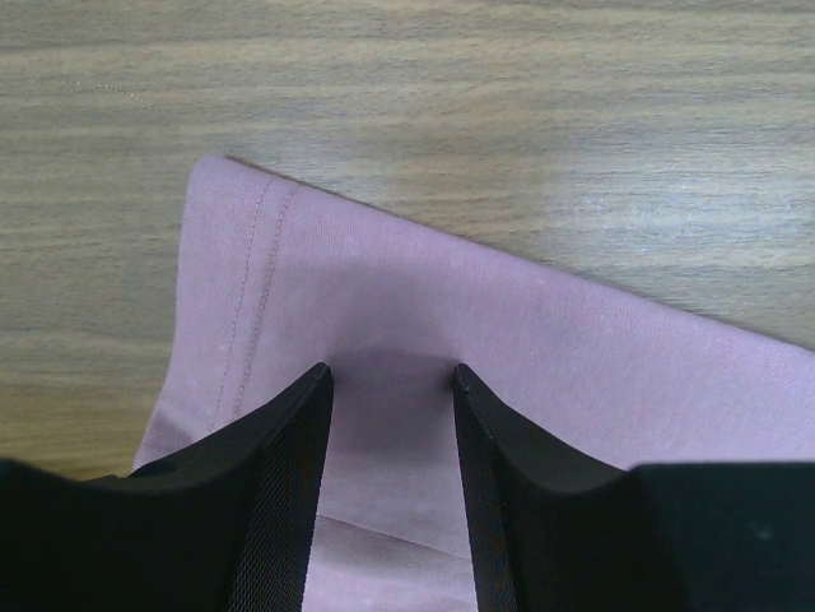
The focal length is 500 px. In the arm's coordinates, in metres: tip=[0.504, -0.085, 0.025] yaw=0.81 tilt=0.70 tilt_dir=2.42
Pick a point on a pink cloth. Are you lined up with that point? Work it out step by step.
Pink cloth: pixel (298, 277)
Going straight down, the gripper lands at: (390, 369)
Gap right in the image ≈ -0.028 m
Gap up in the image ≈ 0.029 m
Image right, in the arm's axes = (cos(yaw), sin(yaw)) = (cos(0.81), sin(0.81)) = (0.689, 0.724)
Image up, in the arm's axes = (-sin(yaw), cos(yaw)) = (-0.724, 0.689)
Move = gap right × image right + gap up × image up = -0.028 × (0.689, 0.724) + 0.029 × (-0.724, 0.689) = (-0.040, 0.000) m
New position = tip + move = (0.504, -0.085) + (-0.040, 0.000) = (0.464, -0.085) m
Length of the move = √((-0.040)² + 0.000²) = 0.040 m
Lined up (within 0.02 m)? 0.040 ≥ 0.02, so no
